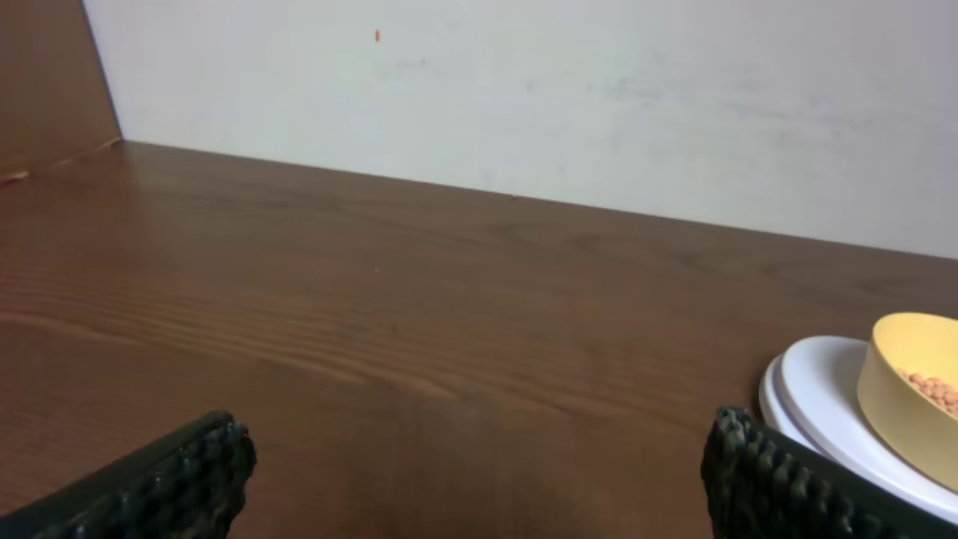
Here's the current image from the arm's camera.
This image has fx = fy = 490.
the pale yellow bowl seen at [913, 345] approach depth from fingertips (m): 0.190
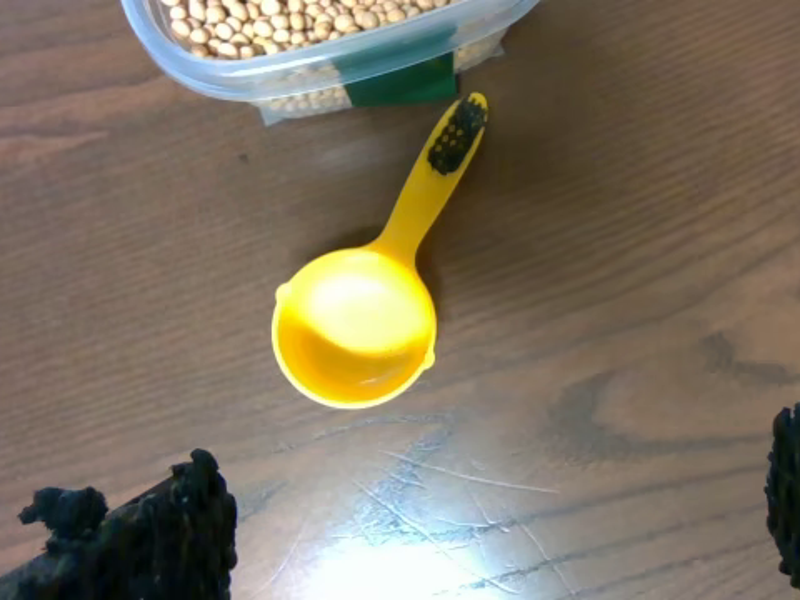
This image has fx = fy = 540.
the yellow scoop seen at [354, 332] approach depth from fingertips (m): 0.129
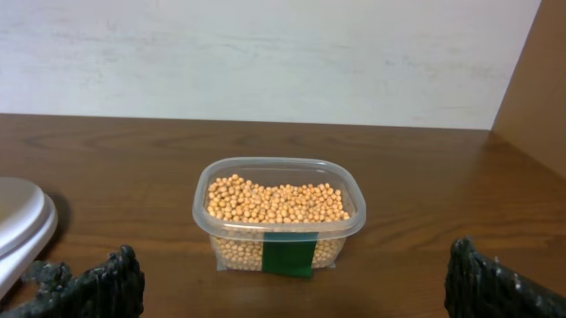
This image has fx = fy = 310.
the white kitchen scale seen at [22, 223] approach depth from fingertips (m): 0.158
